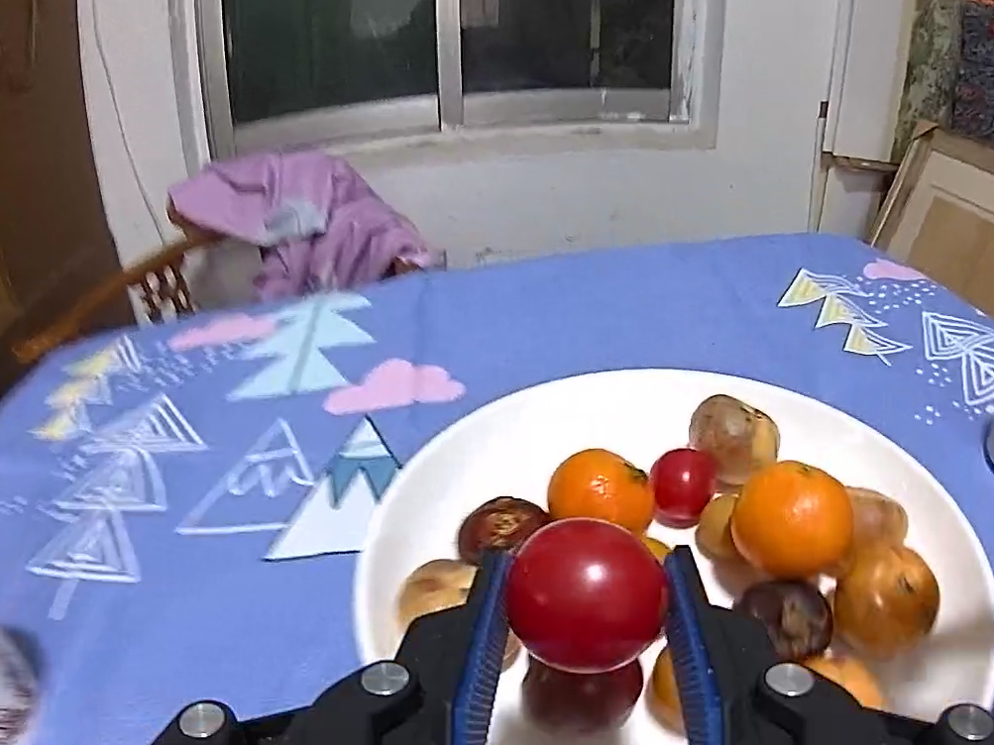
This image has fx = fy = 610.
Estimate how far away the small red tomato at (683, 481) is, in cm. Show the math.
Actual size ≈ 3.5 cm
Edges: (683, 448), (683, 527)
Apparent size = 527 − 448 = 79 px
Depth = focal length × actual size ÷ apparent size = 610 × 3.5 ÷ 79 = 27.0 cm
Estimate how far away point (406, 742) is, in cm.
6.8
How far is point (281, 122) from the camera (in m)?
1.132
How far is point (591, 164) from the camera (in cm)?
125.6
